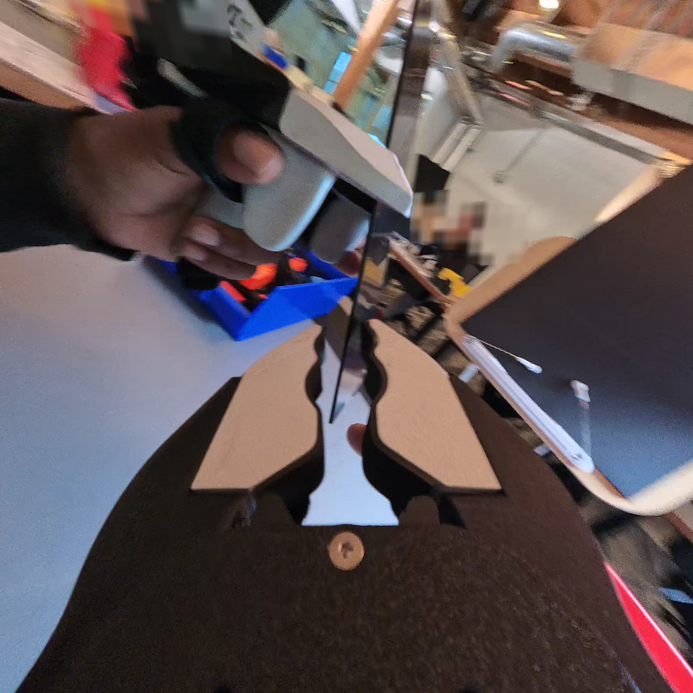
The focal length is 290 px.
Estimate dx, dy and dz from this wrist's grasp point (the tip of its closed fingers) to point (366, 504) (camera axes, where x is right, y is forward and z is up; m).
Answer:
(0.023, 0.170, -0.180)

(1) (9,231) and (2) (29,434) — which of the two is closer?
(1) (9,231)

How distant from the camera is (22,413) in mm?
196

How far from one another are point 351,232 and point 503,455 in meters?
0.155

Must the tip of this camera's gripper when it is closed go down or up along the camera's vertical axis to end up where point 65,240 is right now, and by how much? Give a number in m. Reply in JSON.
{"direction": "up", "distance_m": 0.055}

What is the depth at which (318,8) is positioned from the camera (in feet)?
15.175

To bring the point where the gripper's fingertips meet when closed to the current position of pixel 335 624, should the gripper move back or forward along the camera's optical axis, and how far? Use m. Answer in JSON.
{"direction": "back", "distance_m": 0.102}

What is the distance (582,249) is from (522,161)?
198.54 inches

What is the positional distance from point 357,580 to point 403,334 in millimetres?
3096

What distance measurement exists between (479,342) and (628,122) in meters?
5.120

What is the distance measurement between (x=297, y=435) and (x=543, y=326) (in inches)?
17.90

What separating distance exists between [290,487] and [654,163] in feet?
17.296

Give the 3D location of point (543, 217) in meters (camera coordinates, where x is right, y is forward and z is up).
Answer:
(2.726, 4.017, 1.783)

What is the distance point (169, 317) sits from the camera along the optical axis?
1.102ft

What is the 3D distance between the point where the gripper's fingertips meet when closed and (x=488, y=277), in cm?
42.3

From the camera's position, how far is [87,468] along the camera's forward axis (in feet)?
0.643

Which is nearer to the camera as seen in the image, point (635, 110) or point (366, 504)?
point (366, 504)

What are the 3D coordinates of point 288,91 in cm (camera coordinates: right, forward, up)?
(-2.0, 9.9, 8.7)

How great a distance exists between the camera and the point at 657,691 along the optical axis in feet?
0.128

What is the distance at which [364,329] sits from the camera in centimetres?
12.2

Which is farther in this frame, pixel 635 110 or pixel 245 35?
pixel 635 110

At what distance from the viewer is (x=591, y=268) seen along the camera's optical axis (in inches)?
16.52

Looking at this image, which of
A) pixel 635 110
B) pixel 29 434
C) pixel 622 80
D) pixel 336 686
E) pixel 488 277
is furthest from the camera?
pixel 635 110

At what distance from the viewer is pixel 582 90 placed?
10.084 ft

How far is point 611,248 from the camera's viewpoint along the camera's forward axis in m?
0.419

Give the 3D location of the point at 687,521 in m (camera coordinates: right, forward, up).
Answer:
(1.401, 1.196, -0.721)

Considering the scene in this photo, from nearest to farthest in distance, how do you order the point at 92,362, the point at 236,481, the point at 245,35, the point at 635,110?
the point at 236,481
the point at 245,35
the point at 92,362
the point at 635,110
